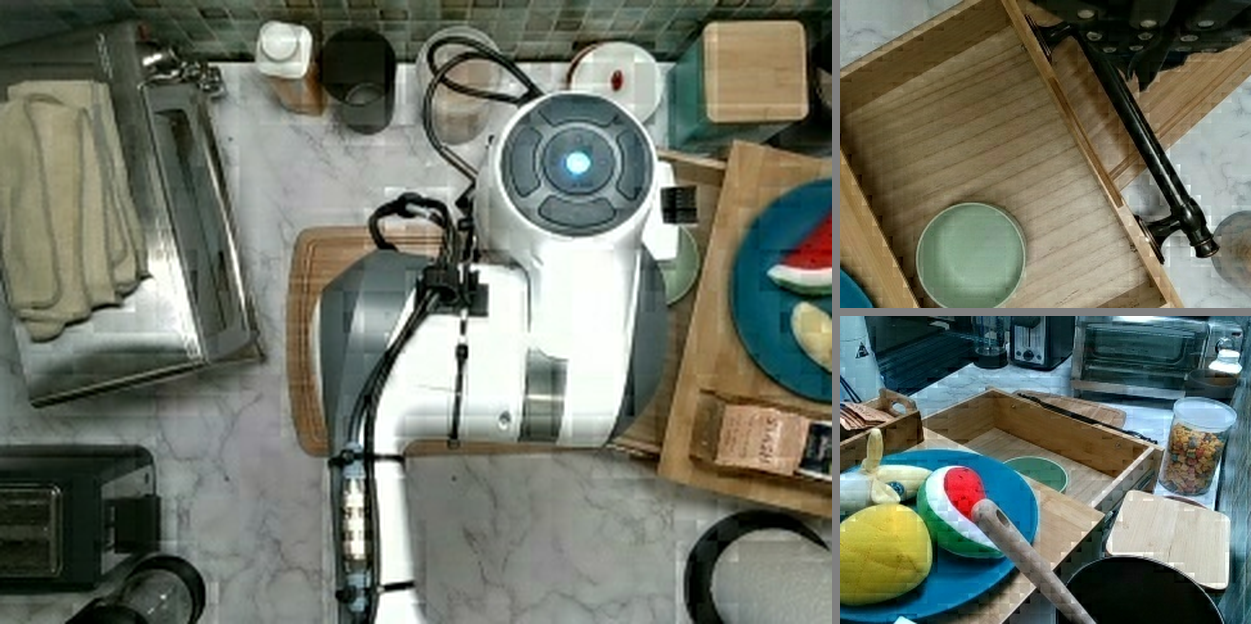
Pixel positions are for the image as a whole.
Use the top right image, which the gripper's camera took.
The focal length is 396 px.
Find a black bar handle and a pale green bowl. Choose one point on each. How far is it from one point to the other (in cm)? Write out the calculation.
Black bar handle: pixel (1146, 140), depth ≈ 39.7 cm
Pale green bowl: pixel (971, 254), depth ≈ 45.1 cm
Difference in the image plane ≈ 22.7 cm
Depth difference = 45.1 − 39.7 = 5.4 cm
Straight-line distance = √(difference in the image plane² + depth difference²) = √(22.7² + 5.4²) = 23.3 cm
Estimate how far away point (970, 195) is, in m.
0.458
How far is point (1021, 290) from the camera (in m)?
0.452
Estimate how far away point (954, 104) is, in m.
0.464
